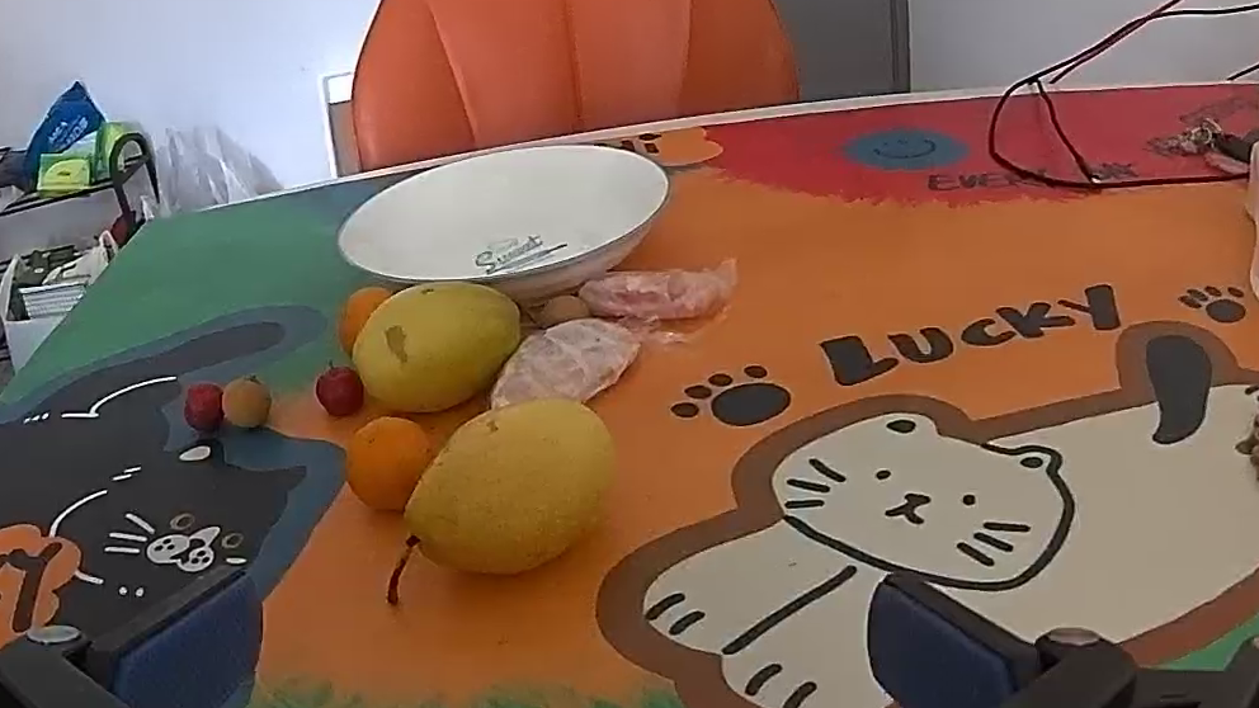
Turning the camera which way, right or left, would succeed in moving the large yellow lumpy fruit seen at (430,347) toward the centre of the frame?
left
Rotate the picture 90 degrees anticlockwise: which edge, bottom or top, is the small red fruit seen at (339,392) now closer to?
bottom
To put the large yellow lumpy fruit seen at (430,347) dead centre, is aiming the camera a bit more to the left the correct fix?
yes
